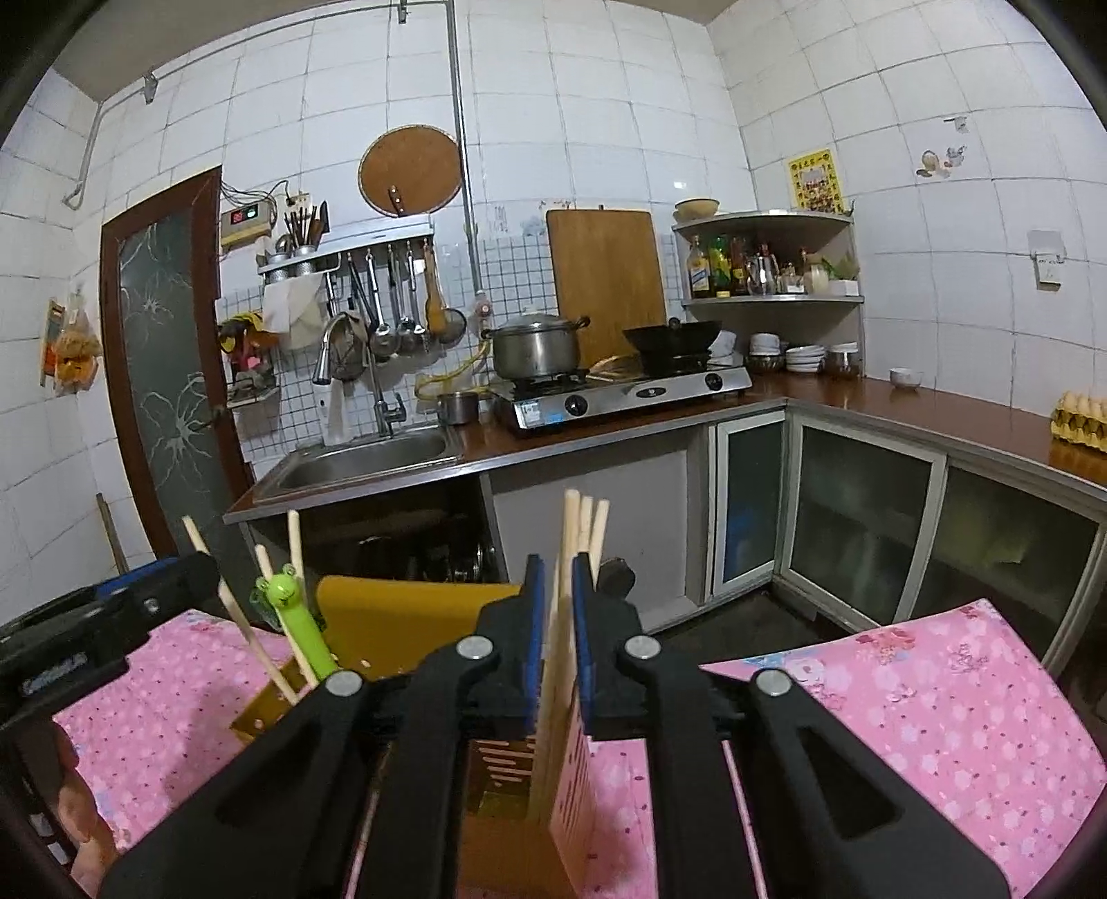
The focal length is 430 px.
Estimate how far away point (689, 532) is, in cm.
123.3
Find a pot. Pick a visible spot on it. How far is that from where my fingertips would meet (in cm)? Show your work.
Where the fingertips would meet: pixel (558, 571), depth ≈ 12.9 cm
Pot: pixel (536, 344), depth ≈ 109.6 cm
Ahead = object depth - fingertip depth = 109.6 - 12.9 = 96.7 cm
Right of the fingertips ≈ -4.9 cm
Down from the fingertips ≈ -32.3 cm
Total distance = √(ahead² + right² + down²) = √(96.7² + (-4.9)² + (-32.3)²) = 102.1 cm
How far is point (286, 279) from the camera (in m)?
1.029
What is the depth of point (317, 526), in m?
0.895
